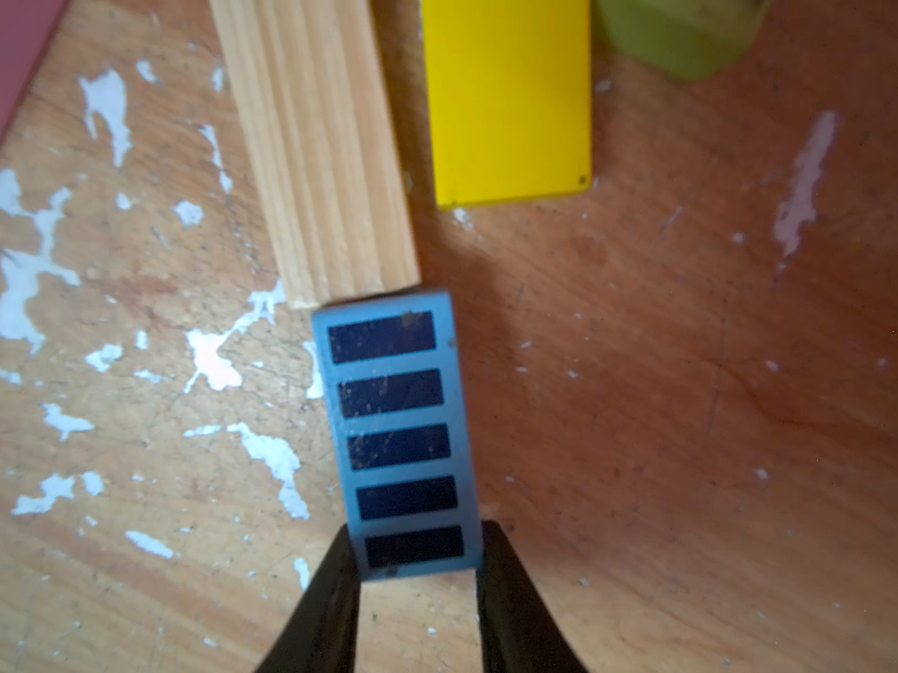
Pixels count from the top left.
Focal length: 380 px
the striped blue block located at x=394, y=431 est. width	3 centimetres
depth of the bare wood block located at x=324, y=151	8 centimetres
depth reading for the striped blue block located at x=394, y=431	8 centimetres
approx. length of the striped blue block located at x=394, y=431	6 centimetres
